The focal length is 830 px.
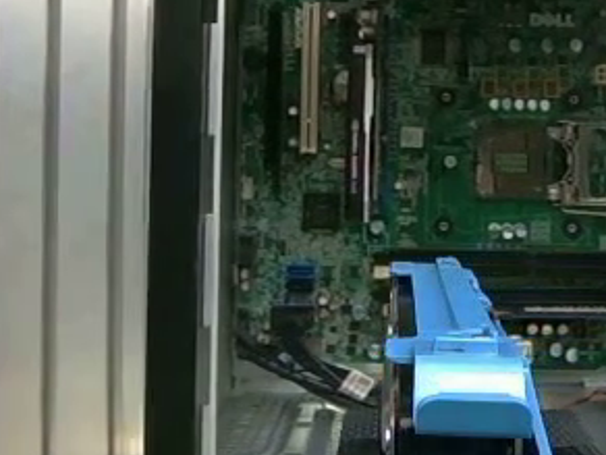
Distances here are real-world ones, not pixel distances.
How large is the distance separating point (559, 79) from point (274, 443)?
250 mm

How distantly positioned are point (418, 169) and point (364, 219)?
3.06 inches

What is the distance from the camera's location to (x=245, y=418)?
0.451 m

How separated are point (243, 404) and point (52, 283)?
0.143 m

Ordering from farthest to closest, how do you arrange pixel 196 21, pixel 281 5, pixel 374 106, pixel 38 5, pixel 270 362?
pixel 38 5 → pixel 281 5 → pixel 270 362 → pixel 374 106 → pixel 196 21

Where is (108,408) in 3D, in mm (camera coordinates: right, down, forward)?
(-115, 107, 528)

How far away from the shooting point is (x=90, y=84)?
20.14 inches

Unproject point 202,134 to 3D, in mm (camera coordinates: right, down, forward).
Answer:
(-39, -37, 330)

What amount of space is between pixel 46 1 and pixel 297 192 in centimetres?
19.5

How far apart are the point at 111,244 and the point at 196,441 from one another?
206mm

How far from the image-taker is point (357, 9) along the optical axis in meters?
0.468

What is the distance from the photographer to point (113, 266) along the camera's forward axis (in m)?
0.520

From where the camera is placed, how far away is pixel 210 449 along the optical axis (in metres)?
0.344

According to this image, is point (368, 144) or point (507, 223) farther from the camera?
point (507, 223)

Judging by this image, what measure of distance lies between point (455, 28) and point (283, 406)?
0.768ft

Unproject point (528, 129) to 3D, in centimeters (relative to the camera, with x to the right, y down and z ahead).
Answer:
(13.0, -5.6, 46.3)

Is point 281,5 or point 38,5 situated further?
point 38,5

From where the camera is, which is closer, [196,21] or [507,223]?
[196,21]

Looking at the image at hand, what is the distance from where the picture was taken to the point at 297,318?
0.468 meters

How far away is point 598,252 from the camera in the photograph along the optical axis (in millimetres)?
464

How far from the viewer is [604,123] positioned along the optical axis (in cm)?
45.3

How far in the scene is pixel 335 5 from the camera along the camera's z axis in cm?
46.9

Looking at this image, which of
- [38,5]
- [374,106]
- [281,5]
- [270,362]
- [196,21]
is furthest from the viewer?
[38,5]
